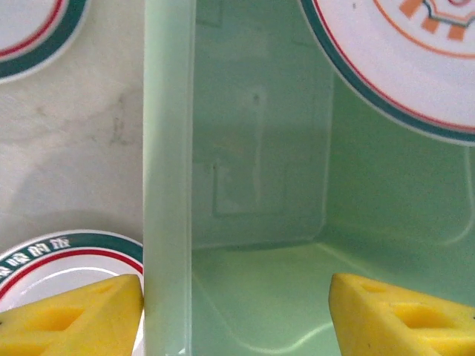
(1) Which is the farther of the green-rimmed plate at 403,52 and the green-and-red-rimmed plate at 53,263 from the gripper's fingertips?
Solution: green-and-red-rimmed plate
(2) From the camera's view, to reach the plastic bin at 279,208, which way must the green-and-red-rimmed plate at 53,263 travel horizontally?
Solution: right
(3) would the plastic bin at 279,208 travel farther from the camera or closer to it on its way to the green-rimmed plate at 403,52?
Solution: closer
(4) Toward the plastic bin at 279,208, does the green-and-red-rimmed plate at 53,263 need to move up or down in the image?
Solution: up
